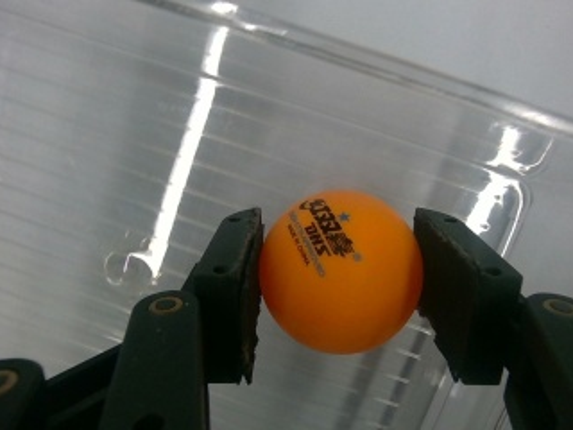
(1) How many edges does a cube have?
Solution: Twelve edges
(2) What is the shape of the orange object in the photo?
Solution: The orange object is spherical.
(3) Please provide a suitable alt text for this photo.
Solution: An orange ball with dark printed markings sits between two black gripper fingers above a clear plastic surface.
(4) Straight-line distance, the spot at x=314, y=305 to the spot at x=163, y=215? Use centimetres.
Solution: Around 8.8 cm, point to point.
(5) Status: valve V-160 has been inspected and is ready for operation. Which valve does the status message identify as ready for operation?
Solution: The status message identifies valve V-160.
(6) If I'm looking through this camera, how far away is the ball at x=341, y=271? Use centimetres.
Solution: Close to 7.9 cm.
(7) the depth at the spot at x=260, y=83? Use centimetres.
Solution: The camera is 13.6 cm from the spot at x=260, y=83.
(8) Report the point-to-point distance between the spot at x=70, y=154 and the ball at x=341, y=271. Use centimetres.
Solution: Best guess: 12.1 cm.
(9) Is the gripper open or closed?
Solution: Closed around an object
